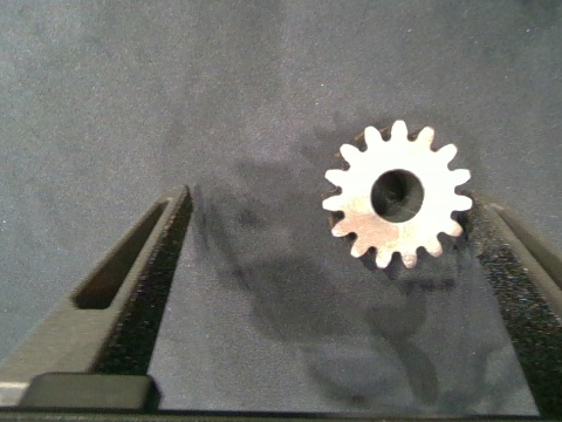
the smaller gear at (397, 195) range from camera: 13 centimeters.
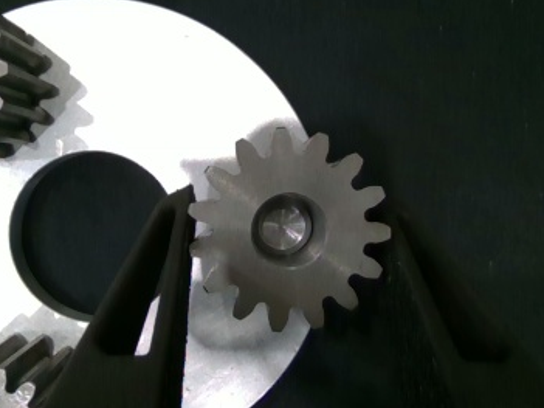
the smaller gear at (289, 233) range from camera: 12 centimeters.
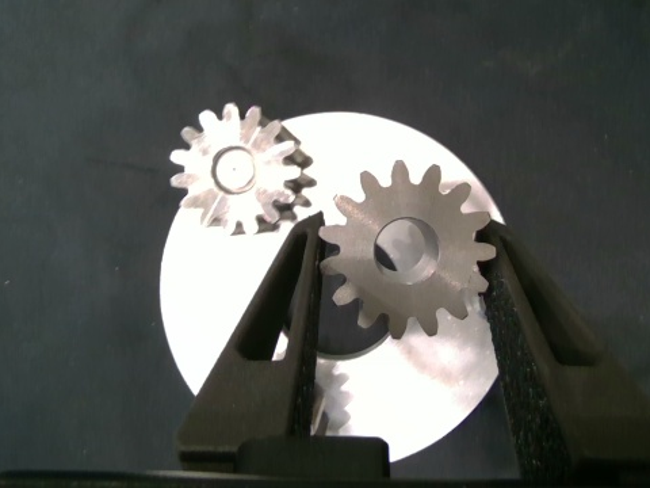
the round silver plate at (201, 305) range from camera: 17 centimeters.
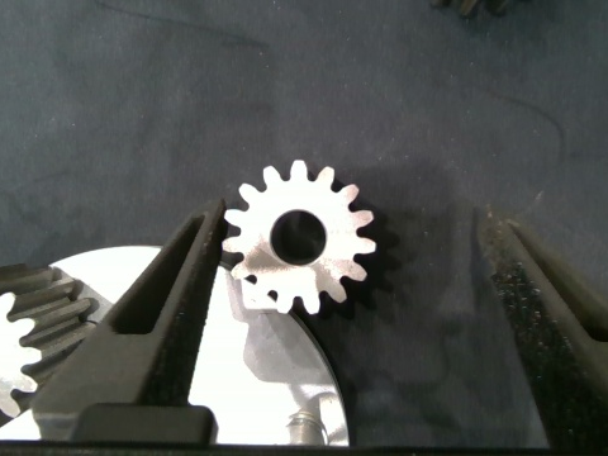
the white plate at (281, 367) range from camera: 13 centimeters.
